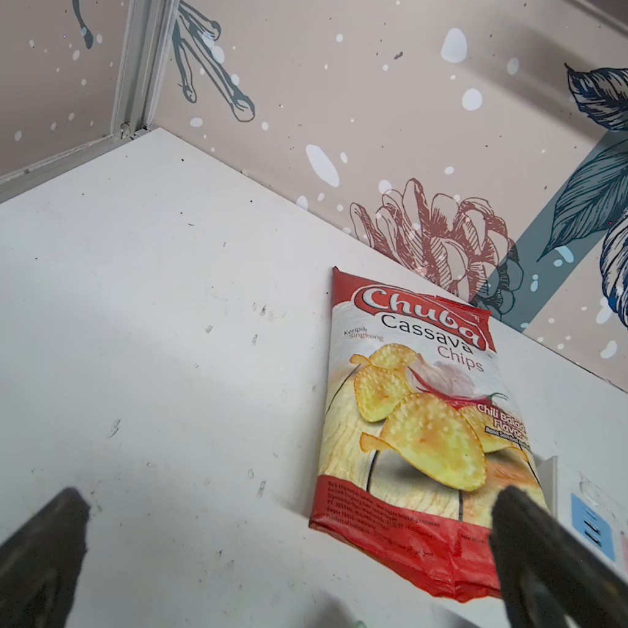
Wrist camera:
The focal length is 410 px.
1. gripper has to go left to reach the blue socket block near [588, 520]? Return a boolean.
False
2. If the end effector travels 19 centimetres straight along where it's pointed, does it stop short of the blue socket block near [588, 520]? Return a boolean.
False
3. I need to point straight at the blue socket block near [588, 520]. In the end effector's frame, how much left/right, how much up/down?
23.7 centimetres to the right, 21.7 centimetres down
